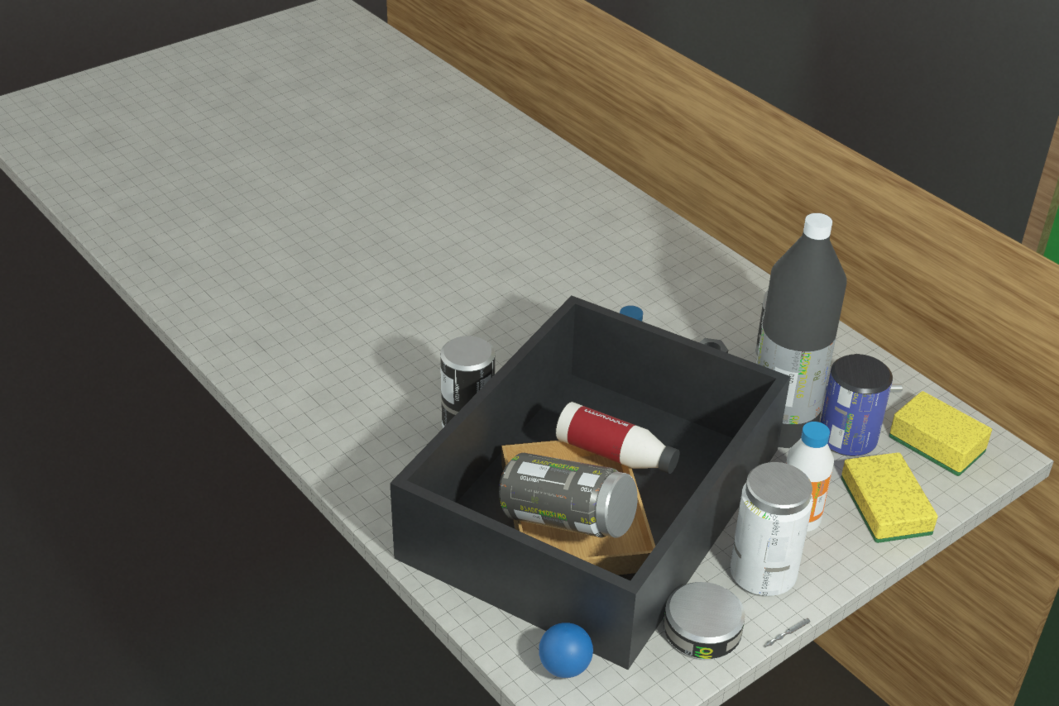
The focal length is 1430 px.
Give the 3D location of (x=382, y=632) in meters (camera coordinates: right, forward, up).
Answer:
(-0.259, 2.522, -0.492)

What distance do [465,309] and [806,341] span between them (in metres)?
0.520

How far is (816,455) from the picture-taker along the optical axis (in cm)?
160.7

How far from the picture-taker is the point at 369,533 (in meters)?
1.655

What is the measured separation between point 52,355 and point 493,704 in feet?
4.347

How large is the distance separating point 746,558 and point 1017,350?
57.4 centimetres

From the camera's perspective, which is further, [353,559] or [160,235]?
[353,559]

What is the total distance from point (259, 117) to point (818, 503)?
1.212 meters

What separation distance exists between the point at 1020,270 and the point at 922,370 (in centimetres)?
25.7

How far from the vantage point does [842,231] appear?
6.802ft

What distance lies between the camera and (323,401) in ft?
6.012

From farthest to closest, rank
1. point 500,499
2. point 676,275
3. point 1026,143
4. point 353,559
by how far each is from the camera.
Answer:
point 1026,143, point 353,559, point 676,275, point 500,499

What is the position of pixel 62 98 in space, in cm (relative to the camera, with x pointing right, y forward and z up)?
(-78.8, 241.6, 42.9)

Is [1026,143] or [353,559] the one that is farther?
[1026,143]

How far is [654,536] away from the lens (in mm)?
1658

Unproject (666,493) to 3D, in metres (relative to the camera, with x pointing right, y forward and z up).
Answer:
(0.164, 1.712, -0.169)

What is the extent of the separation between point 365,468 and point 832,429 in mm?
574

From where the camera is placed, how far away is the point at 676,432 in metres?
1.796

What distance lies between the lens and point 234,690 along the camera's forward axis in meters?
2.418

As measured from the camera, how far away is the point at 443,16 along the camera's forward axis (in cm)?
270.4

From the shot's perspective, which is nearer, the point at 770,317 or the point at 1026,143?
the point at 770,317

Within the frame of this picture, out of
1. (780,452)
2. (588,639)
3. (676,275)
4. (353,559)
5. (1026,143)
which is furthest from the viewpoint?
(1026,143)

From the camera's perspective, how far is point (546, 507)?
1555mm
